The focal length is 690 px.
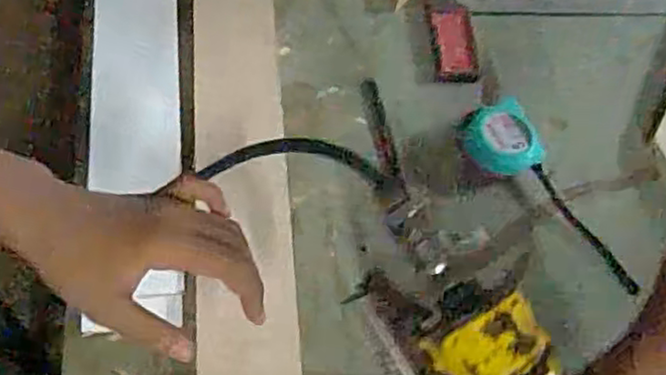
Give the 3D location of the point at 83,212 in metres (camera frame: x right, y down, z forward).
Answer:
(-0.155, 0.016, 0.422)

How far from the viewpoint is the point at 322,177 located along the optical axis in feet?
2.06

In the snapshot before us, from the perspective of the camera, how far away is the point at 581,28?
2.468 feet

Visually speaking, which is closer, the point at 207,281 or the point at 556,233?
the point at 207,281

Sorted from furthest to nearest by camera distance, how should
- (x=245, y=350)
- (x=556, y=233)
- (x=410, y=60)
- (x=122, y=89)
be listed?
(x=122, y=89), (x=410, y=60), (x=556, y=233), (x=245, y=350)

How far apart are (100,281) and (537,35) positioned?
0.53m

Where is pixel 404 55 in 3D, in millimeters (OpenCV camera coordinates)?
(71, -130, 702)

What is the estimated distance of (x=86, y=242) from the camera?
0.41m

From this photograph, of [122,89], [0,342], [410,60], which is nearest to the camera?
[0,342]

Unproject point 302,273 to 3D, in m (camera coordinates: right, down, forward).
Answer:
(-0.025, 0.072, 0.578)

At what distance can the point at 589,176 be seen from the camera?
0.66 meters

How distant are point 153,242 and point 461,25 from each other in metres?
0.43

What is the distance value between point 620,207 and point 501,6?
24.8 centimetres

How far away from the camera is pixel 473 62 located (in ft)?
2.30

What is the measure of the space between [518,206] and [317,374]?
0.24 m

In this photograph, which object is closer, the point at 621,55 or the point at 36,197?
the point at 36,197

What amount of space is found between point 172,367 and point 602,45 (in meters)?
0.54

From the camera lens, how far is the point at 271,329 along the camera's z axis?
53.7 centimetres

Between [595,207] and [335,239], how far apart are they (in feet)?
0.79

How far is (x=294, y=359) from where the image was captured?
53.3cm

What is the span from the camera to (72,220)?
0.42m

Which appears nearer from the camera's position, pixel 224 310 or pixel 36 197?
pixel 36 197

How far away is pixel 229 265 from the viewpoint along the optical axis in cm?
41.4
